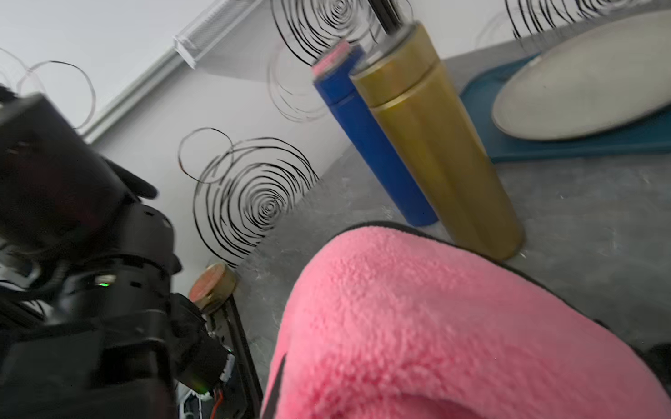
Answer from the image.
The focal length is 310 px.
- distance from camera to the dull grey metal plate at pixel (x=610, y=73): 37.1 centimetres
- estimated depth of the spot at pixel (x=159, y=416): 9.3 centimetres
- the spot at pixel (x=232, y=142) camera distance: 69.3 centimetres
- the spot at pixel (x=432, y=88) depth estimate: 22.8 centimetres
